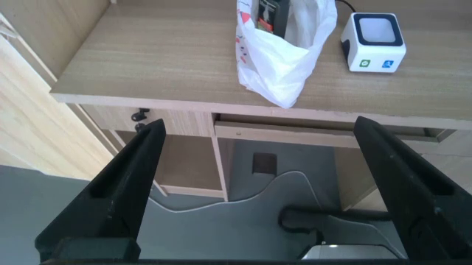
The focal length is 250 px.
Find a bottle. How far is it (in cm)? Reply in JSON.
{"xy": [273, 18], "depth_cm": 48.6}
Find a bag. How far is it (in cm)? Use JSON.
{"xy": [276, 59], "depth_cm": 36.9}
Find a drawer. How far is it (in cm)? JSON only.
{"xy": [190, 124], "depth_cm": 54.1}
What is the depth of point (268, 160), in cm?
115.7
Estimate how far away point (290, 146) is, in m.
1.217
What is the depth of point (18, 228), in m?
1.019
